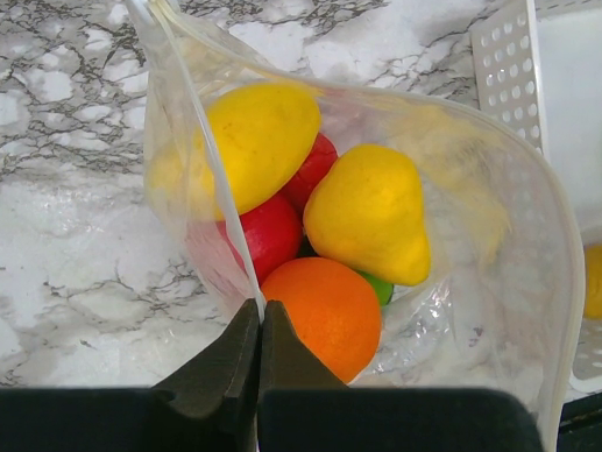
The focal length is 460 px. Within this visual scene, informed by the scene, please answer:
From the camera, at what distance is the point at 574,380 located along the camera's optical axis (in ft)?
1.082

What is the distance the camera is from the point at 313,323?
230 millimetres

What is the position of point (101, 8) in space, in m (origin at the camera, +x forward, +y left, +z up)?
(0.330, 0.144, 0.156)

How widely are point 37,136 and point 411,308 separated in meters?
0.324

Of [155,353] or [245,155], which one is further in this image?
[155,353]

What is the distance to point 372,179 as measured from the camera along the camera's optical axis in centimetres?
25.2

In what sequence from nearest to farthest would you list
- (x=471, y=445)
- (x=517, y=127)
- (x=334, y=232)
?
(x=471, y=445) < (x=334, y=232) < (x=517, y=127)

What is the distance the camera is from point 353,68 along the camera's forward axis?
36.7 cm

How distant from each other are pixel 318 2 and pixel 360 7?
0.109 ft

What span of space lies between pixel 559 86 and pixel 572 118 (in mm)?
29

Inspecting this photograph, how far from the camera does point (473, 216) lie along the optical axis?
1.265 ft

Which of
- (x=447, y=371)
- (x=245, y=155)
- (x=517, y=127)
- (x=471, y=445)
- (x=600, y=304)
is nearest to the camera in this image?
(x=471, y=445)

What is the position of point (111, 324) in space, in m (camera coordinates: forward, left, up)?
(0.348, 0.149, -0.077)

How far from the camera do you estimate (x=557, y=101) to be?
0.397 meters

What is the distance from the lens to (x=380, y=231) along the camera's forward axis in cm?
25.5

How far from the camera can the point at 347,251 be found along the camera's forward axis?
0.268m

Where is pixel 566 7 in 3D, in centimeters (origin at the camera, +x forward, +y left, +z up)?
(37.6, -21.1, 17.3)

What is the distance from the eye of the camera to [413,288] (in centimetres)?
39.1

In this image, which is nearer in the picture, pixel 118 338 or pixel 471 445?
pixel 471 445

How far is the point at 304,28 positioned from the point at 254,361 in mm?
318

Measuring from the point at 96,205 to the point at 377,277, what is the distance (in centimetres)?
21.5

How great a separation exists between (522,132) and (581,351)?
18.5 cm

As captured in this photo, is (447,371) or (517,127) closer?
(517,127)
